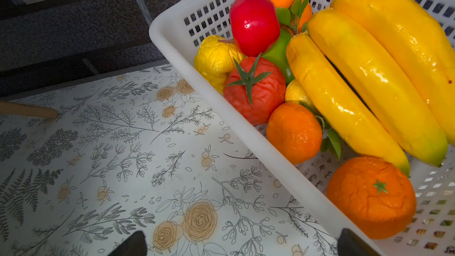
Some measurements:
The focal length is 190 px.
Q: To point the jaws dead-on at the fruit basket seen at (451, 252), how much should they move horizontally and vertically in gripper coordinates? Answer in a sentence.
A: Go 125 mm right and 24 mm down.
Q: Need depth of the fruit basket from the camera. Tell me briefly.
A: About 115 mm from the camera.
